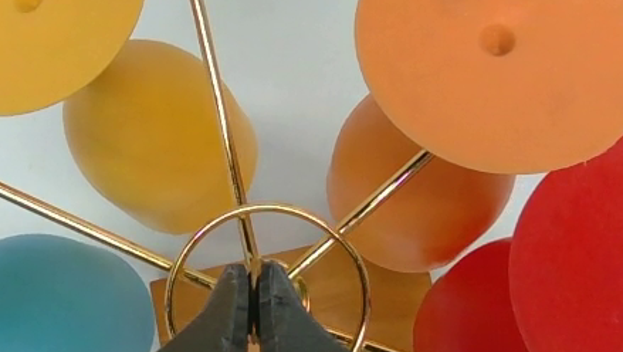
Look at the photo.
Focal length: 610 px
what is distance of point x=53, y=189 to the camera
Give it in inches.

20.7 inches.

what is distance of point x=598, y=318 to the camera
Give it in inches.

6.0 inches.

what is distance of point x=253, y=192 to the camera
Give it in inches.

20.6 inches.

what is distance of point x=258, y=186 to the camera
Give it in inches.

20.6 inches.

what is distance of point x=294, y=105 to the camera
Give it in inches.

21.5 inches.

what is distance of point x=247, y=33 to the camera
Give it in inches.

22.5 inches.

